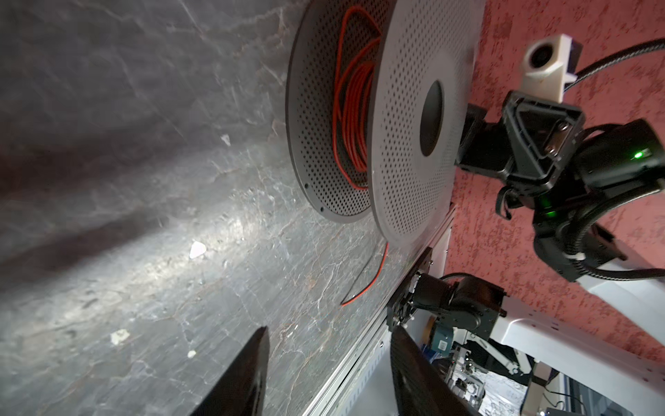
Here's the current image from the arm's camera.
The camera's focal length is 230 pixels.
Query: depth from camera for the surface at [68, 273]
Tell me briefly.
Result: The camera sees the surface at [68, 273] at a depth of 0.093 m.
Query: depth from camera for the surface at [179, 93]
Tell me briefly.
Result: The camera sees the surface at [179, 93] at a depth of 0.108 m.
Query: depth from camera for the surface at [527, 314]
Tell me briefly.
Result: The camera sees the surface at [527, 314] at a depth of 0.369 m.
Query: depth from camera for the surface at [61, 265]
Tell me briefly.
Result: The camera sees the surface at [61, 265] at a depth of 0.091 m.
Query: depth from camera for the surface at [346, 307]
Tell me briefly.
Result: The camera sees the surface at [346, 307] at a depth of 0.292 m.
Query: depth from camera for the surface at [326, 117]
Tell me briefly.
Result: The camera sees the surface at [326, 117] at a depth of 0.185 m.
